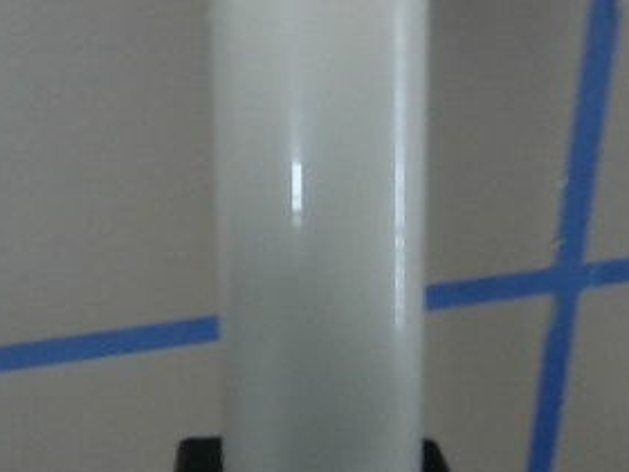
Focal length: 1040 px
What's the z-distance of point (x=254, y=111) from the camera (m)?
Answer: 0.110 metres
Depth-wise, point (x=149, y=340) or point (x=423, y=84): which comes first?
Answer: point (x=423, y=84)
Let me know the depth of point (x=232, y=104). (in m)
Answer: 0.112 metres
